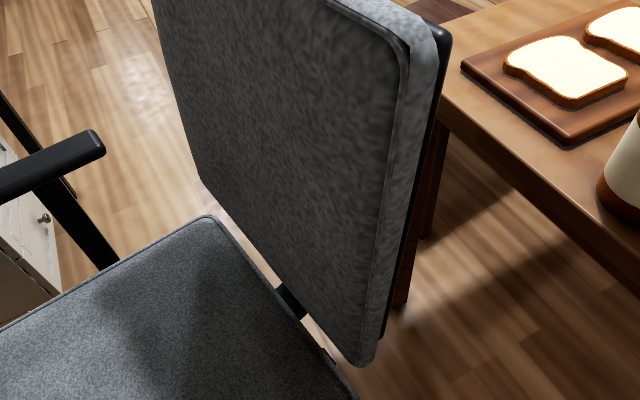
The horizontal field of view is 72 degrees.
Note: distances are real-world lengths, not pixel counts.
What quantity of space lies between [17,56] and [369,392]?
226.8 centimetres

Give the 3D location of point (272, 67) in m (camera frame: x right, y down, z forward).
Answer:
(-0.037, -0.102, 0.341)

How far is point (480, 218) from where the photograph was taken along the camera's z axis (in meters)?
1.351

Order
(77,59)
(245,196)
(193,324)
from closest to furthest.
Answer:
(245,196) < (193,324) < (77,59)

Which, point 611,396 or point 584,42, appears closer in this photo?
point 584,42

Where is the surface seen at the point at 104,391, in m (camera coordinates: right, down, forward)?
(-0.307, 0.273, 0.630)

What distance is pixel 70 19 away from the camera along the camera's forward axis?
2.380m

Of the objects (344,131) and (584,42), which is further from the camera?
(584,42)

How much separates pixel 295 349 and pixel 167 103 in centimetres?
146.1

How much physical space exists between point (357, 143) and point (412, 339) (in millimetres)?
937

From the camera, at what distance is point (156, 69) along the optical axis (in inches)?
79.01

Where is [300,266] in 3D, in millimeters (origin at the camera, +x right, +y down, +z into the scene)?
(-21, 73, 487)

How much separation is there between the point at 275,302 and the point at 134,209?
938mm

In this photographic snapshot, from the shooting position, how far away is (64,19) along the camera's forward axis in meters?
2.385

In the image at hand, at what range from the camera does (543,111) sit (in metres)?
0.497

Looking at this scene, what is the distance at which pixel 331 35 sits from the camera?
0.268 m

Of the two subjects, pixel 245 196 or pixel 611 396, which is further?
pixel 611 396

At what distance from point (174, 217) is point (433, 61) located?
1.312 metres

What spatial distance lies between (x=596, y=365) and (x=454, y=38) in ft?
2.897

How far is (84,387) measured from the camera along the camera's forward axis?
0.636m

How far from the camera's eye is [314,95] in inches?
12.07

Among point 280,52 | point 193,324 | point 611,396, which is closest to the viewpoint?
point 280,52

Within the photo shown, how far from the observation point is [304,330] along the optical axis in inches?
26.79
